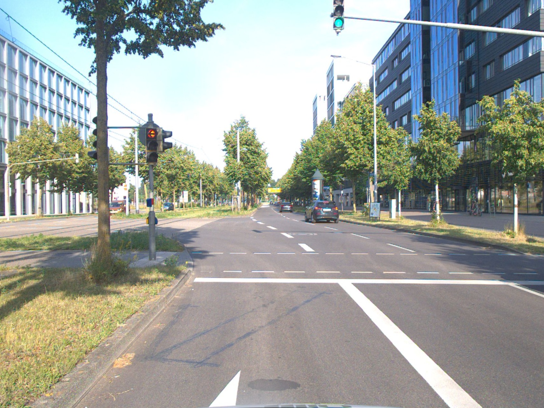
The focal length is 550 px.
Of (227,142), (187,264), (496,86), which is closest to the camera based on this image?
(187,264)

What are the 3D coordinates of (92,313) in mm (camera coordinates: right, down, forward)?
(-2141, 1248, 6591)

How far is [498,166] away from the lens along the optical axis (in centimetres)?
2006

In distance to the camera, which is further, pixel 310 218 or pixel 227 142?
pixel 227 142

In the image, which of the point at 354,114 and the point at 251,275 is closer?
the point at 251,275

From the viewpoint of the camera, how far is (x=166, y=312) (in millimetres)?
7473

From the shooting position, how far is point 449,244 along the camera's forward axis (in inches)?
742

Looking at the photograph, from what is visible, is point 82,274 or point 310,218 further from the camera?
point 310,218

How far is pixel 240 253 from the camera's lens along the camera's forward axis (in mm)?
15845

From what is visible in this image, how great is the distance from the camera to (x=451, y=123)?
28091 mm

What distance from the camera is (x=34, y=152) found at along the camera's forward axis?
62137 mm

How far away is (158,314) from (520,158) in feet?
53.0

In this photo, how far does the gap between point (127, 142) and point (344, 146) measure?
31920 mm

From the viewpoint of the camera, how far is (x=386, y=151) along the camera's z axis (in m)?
43.9

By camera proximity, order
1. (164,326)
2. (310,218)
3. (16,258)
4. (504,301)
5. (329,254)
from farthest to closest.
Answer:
(310,218), (329,254), (16,258), (504,301), (164,326)

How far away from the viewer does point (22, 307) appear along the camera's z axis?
24.2 ft

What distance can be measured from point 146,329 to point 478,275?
7.59 m

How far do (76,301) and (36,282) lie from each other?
93.5 inches

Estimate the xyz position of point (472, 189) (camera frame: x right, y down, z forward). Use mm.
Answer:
(20736, -1441, 56580)

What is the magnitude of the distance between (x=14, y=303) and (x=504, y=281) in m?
8.55

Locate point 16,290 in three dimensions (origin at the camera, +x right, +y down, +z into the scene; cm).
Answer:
(-401, 130, 869)

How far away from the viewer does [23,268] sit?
11799mm

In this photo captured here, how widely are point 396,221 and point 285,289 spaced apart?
85.1 feet
